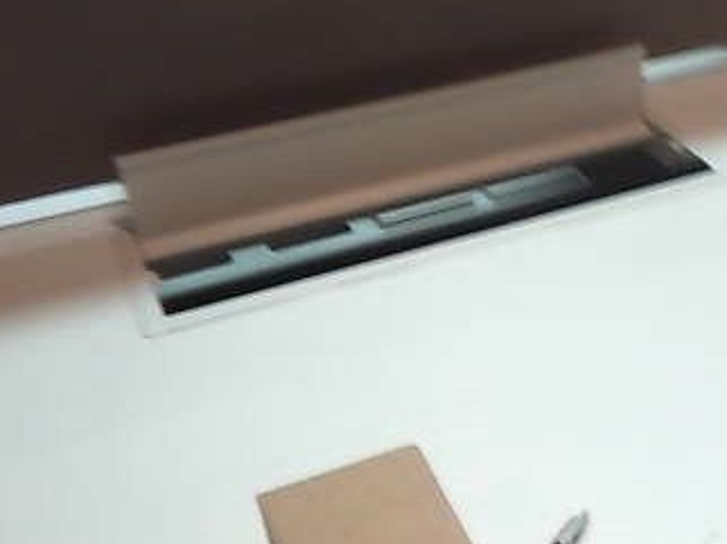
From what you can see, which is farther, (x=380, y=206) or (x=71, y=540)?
(x=380, y=206)

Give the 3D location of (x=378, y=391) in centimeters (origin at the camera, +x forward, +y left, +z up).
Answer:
(53.2, -0.7, -6.2)

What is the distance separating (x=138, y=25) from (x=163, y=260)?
0.458 ft

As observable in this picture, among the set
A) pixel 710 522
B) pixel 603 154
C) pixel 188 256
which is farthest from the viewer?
pixel 603 154

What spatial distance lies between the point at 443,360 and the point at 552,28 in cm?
30.5

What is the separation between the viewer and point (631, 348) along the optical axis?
542 mm

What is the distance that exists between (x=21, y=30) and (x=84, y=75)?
43mm

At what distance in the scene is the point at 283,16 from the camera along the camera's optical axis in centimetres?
66.5

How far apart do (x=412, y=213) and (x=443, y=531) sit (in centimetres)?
33.6

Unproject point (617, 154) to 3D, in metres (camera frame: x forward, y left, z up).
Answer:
(0.718, -0.180, 0.084)

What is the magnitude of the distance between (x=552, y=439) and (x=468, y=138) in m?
0.28

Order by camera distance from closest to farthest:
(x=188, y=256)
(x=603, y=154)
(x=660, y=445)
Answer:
(x=660, y=445)
(x=188, y=256)
(x=603, y=154)

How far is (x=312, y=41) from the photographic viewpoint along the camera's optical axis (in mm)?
682

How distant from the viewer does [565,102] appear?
0.73m

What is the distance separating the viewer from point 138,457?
510 mm

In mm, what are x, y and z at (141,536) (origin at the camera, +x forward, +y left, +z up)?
(467, 99, -119)

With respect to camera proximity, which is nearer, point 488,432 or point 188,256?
point 488,432

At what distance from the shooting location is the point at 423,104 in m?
0.69

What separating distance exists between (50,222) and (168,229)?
82mm

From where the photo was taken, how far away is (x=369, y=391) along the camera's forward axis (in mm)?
533

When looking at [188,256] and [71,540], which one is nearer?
[71,540]

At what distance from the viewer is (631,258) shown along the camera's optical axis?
611 millimetres

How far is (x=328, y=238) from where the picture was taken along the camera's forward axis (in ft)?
2.17
